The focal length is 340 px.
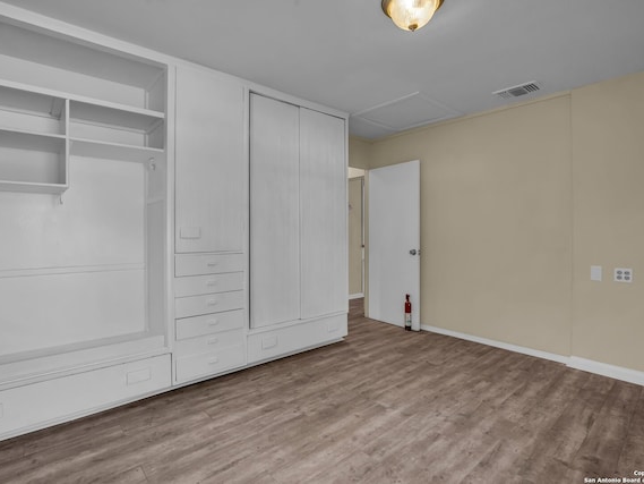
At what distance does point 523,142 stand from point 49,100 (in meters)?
4.09

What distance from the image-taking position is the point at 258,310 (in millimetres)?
3104

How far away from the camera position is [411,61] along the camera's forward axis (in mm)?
2717

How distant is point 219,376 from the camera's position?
2.93 m

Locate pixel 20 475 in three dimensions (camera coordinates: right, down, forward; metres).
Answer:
(-1.53, 1.19, 1.73)

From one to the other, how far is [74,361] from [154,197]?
1.28 meters

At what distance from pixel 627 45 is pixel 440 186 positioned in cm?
202

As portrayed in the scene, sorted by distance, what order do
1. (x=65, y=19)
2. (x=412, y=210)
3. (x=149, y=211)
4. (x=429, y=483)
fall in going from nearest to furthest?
(x=429, y=483) → (x=65, y=19) → (x=149, y=211) → (x=412, y=210)

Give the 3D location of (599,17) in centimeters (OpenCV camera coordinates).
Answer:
(172, -139, 215)

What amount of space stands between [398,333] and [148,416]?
9.36ft

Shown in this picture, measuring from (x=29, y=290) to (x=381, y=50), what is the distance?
10.1 feet

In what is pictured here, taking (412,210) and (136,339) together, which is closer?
(136,339)

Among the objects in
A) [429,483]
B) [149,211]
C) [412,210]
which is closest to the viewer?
[429,483]

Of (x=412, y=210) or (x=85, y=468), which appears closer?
(x=85, y=468)

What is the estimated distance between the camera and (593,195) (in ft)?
10.1

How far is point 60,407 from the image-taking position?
2130mm

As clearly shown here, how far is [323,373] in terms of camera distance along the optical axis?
3020 millimetres

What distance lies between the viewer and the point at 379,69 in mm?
2854

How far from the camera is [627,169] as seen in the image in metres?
2.90

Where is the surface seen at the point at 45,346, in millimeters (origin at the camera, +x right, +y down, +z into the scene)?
(-1989, 749, 2448)

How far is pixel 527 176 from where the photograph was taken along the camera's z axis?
3513 mm

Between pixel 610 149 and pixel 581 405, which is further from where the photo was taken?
pixel 610 149

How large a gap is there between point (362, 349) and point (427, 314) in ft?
3.85
